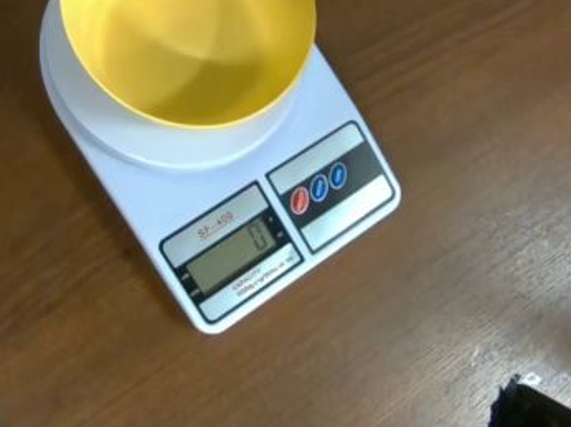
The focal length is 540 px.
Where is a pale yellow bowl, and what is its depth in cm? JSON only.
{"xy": [190, 12], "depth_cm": 29.2}
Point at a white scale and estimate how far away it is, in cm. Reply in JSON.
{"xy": [245, 200], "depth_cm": 30.9}
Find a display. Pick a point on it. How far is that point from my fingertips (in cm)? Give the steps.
Where the fingertips would meet: at (246, 409), depth ≈ 9.5 cm
Display: at (253, 241), depth ≈ 31.1 cm
Ahead = object depth − fingertip depth = 31.1 − 9.5 = 21.6 cm
Right of the fingertips ≈ 0.2 cm
Down from the fingertips ≈ -2.1 cm
Distance = √(ahead² + right² + down²) = √(21.6² + 0.2² + (-2.1)²) = 21.7 cm
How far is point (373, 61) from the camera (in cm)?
36.1
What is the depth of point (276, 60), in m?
0.29
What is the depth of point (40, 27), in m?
0.32
